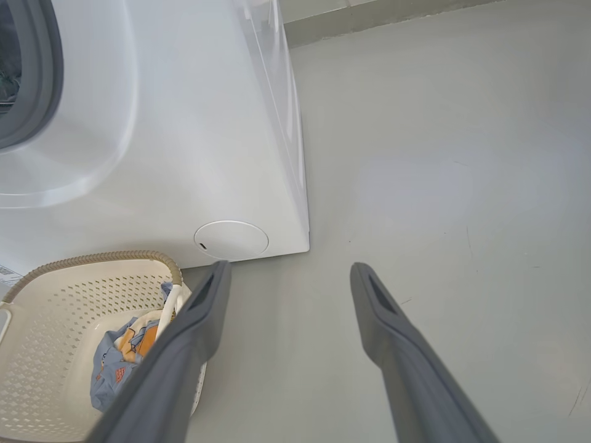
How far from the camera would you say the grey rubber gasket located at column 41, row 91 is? That's 25 cm.
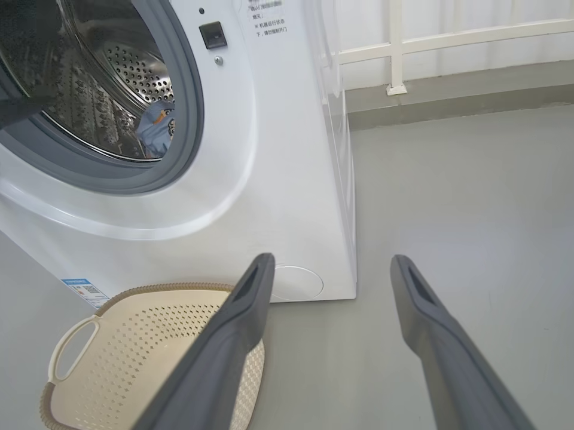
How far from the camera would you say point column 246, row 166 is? That's 37 cm.
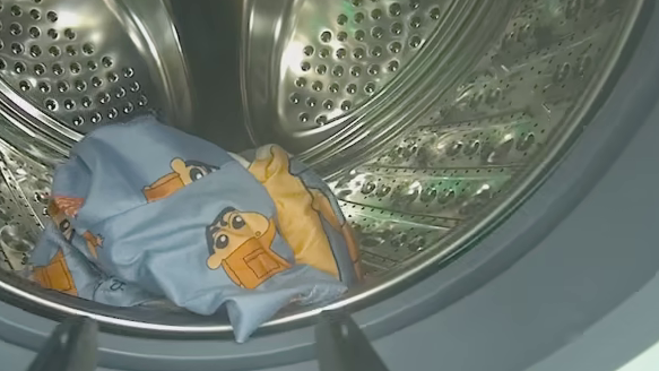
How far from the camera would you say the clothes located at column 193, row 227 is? That's 27 cm.
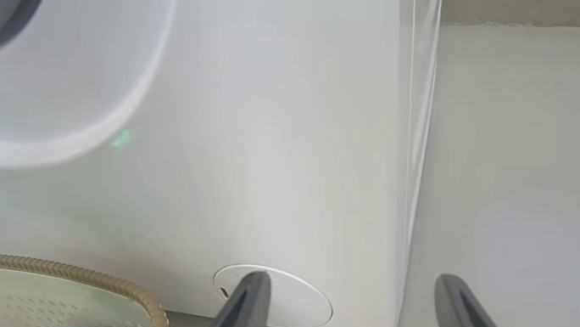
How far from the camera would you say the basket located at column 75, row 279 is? That's 33 cm.
